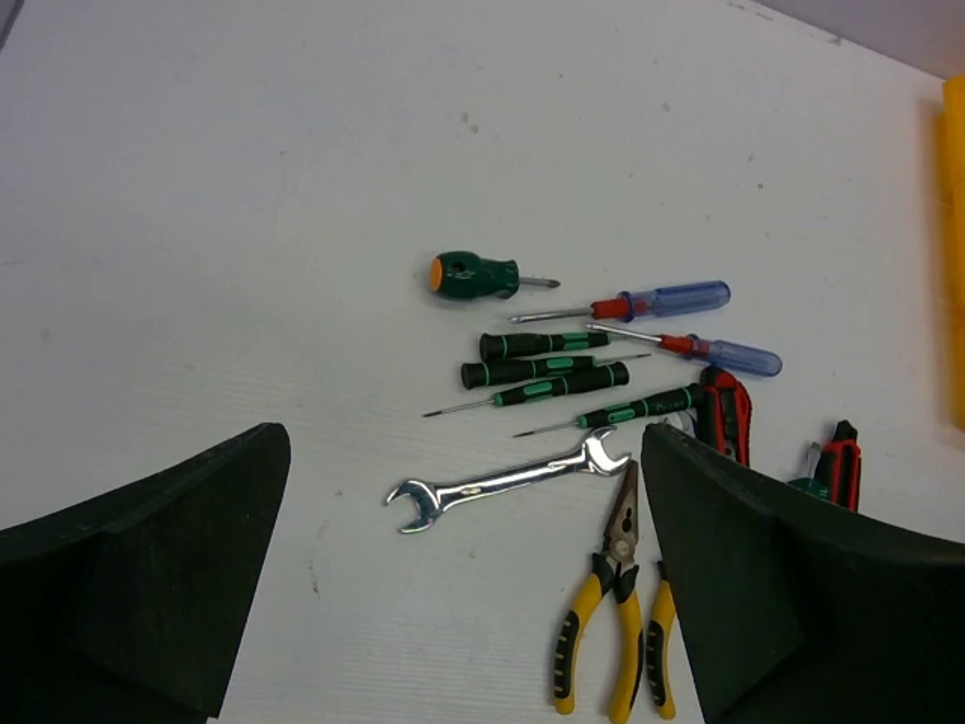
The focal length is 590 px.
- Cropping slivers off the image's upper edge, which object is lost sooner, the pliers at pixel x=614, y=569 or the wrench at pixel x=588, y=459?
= the wrench
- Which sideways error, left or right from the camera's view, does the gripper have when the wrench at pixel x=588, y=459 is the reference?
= left
